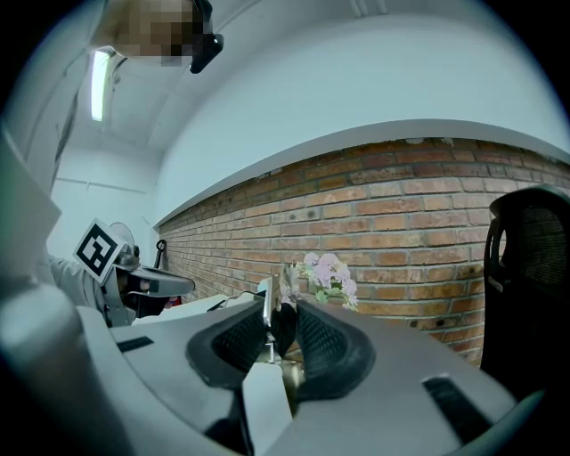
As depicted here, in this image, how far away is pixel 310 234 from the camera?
0.518m

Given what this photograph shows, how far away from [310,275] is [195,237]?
1.093 meters

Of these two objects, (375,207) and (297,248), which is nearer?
(375,207)

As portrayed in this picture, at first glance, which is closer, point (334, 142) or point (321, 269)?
point (321, 269)

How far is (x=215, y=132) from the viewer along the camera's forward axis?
29.86 inches

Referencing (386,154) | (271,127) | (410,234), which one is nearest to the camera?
(410,234)

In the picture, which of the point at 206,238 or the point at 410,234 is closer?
the point at 410,234

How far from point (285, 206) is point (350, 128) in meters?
0.384

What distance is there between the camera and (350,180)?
1.478 feet

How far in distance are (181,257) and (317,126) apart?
5.334 feet

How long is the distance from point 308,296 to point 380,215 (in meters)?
0.394

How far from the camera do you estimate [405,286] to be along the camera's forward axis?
326mm

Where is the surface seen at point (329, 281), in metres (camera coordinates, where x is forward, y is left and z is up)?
(0.319, -0.110, -0.133)

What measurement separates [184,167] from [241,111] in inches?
31.26

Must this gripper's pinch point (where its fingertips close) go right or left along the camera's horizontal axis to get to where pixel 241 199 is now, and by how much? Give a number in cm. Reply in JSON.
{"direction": "left", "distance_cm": 24.5}

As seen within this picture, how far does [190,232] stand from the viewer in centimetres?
111.3

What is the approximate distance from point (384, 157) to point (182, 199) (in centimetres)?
135.5

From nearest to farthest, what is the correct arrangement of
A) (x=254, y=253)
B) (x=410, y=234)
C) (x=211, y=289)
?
(x=410, y=234)
(x=254, y=253)
(x=211, y=289)

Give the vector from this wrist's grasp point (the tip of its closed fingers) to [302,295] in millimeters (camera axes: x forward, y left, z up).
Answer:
(401, -75, -212)

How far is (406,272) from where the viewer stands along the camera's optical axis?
331 mm

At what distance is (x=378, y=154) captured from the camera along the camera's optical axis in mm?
396

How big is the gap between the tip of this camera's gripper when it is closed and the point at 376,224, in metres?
0.429

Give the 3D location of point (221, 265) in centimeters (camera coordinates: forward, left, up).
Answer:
(80.4, 41.4, -23.6)

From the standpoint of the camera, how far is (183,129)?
1.359 m

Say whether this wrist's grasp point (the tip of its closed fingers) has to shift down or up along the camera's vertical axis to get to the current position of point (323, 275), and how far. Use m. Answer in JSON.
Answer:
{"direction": "down", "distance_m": 0.068}

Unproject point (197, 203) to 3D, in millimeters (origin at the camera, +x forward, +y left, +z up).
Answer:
(1071, 792, 232)

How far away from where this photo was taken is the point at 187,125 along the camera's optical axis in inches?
50.70
